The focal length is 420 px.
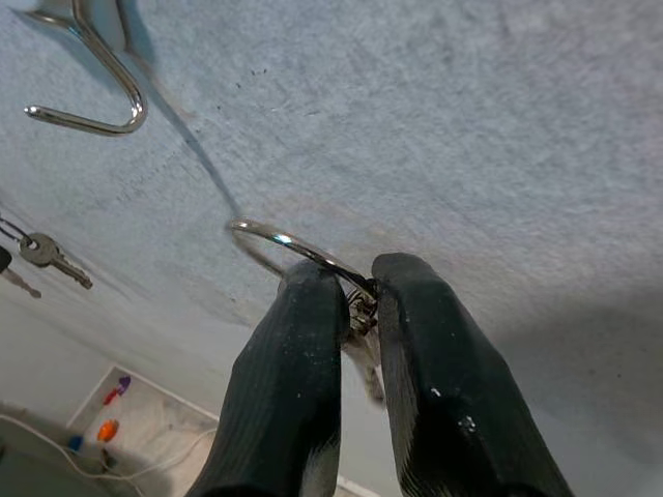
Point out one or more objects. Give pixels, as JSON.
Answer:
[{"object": "key ring", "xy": [295, 250]}, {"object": "small key", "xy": [364, 363]}]

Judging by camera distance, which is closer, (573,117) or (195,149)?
(573,117)

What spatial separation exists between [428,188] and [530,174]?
0.02 meters

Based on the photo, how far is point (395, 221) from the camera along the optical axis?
0.328ft

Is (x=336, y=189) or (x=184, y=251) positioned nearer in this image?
(x=336, y=189)

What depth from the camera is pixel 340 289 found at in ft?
0.31

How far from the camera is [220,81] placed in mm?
88

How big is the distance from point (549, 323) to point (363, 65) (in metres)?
0.08

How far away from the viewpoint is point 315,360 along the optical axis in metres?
0.06

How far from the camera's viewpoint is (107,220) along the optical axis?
0.20 meters

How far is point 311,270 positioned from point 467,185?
43mm

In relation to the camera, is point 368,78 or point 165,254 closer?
point 368,78

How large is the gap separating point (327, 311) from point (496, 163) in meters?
0.04

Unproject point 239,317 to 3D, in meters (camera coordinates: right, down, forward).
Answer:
(-0.049, 0.040, 0.226)

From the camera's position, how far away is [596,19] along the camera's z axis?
0.05 meters

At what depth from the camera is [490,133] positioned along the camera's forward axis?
70mm

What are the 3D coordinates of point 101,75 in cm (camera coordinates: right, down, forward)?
(-5.8, -4.2, 10.5)

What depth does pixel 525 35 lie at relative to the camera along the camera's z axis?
56 millimetres
